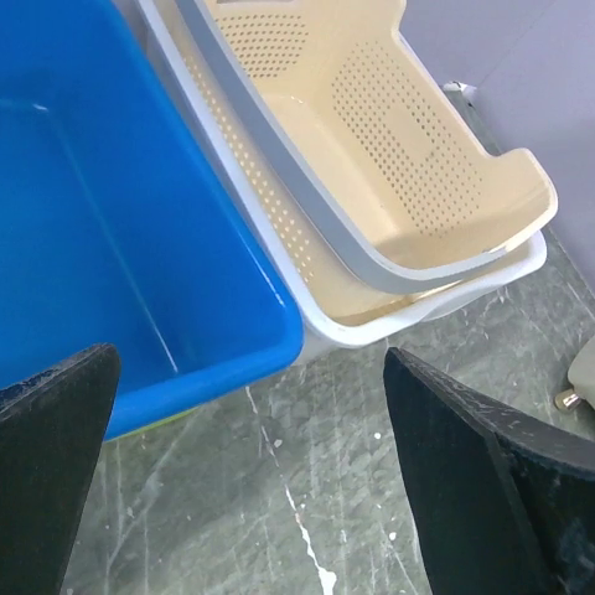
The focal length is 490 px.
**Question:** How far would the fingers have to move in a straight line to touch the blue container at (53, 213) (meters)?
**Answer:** Approximately 0.351 m.

